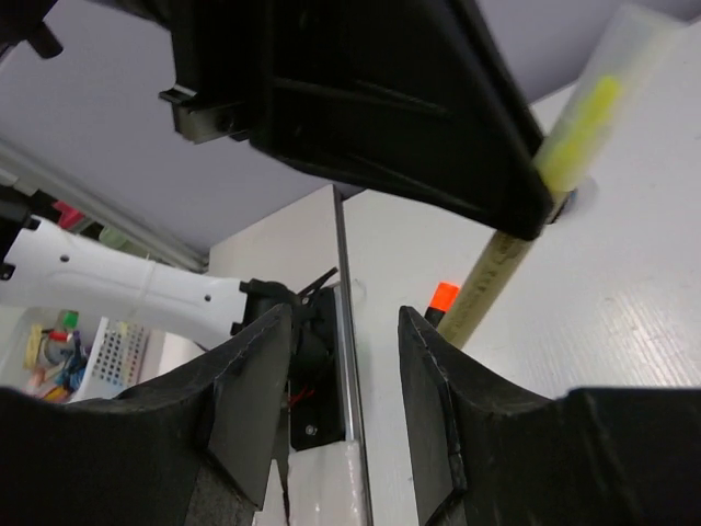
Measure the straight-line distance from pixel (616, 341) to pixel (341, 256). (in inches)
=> 13.8 inches
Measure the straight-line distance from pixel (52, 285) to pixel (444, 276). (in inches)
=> 15.2 inches
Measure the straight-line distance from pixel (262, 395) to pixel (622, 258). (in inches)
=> 16.1 inches
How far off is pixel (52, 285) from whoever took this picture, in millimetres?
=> 352 millimetres
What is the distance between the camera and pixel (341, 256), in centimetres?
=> 60.7 centimetres
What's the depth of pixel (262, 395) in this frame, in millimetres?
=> 106 millimetres
